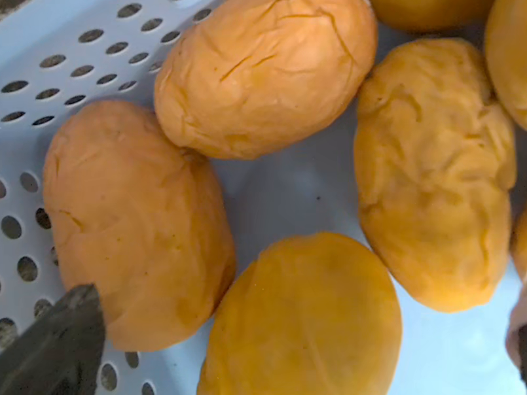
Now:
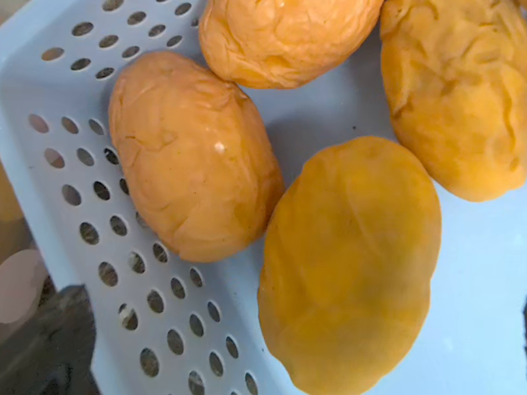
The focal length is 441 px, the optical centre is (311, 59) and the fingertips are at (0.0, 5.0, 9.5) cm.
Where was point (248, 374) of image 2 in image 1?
out of view
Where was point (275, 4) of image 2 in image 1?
[242, 84]
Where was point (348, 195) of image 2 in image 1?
[304, 314]
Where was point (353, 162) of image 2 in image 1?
[311, 272]
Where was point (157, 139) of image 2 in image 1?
[95, 220]
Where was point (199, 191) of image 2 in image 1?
[138, 283]
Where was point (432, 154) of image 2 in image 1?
[399, 264]
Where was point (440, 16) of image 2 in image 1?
[424, 119]
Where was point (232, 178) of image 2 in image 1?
[177, 269]
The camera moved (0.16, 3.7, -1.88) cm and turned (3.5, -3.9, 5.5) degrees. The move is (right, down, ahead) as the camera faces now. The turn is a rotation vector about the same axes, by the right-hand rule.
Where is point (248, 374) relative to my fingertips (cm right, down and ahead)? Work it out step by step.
Match in image 1: out of view, so can't triangulate
Depth ~ 18.5 cm
Right of the camera ~ -2.6 cm
Down from the camera ~ 12.4 cm
From the fingertips = (right, down, depth) - fingertips = (-2.6, 12.4, 18.5) - (0.0, 5.0, 9.5) = (-2.6, 7.4, 9.0) cm
Between the fingers? no
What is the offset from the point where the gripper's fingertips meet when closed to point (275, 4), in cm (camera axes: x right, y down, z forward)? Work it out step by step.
Match in image 1: (242, 84)
Lens distortion: small
Without the rotation = (242, 84) rotated by (-3.5, 3.9, -5.5) degrees = (276, 116)
Shift in y = 116 - 4 = 112 px
Pixels from centre = 116 - 59 = 57 px
Depth = (focal length * move down - pixels from centre * move ahead) / shift = (441 * 3.7 - 57 * (-1.88)) / 112 = (1631.7 - (-107.16)) / 112 = 1738.86 / 112 = 15.5 cm
Right of the camera = (x - centre x) * depth / focal length = (275 - 311) * 15.5 / 441 = -1.3 cm
Down from the camera = (y - centre y) * depth / focal length = (4 - 59) * 15.5 / 441 = -1.9 cm
From the fingertips = (right, down, depth) - fingertips = (-1.3, -1.9, 15.5) - (0.0, 5.0, 9.5) = (-1.3, -6.9, 6.0) cm
Between the fingers? no
